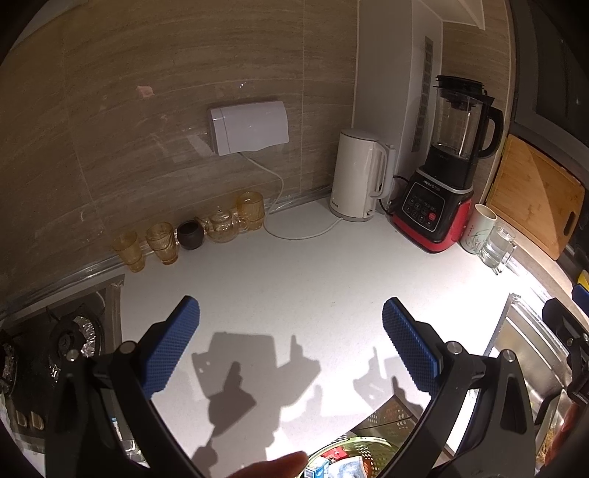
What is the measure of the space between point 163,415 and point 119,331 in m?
0.212

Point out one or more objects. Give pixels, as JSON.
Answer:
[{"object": "green basket", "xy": [353, 446]}]

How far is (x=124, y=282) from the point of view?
459mm

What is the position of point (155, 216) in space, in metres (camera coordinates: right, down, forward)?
(-0.347, -0.062, 0.504)

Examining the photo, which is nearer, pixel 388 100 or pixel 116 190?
pixel 116 190

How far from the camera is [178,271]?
0.497m

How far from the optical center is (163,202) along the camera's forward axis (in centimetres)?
49.8

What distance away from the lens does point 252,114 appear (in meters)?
0.464

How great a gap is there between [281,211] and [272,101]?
1.078ft

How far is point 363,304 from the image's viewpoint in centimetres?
43.3

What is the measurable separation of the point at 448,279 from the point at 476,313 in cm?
11.9

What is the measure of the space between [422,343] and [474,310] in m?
0.517

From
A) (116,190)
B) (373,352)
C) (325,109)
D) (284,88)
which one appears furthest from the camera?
(325,109)

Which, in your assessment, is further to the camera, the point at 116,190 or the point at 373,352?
the point at 116,190

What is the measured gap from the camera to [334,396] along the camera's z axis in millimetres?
292

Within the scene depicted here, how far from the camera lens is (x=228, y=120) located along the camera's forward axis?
17.38 inches

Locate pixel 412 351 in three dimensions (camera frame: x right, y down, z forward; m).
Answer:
(0.050, 0.046, 0.076)

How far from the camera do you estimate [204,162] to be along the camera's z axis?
503 millimetres
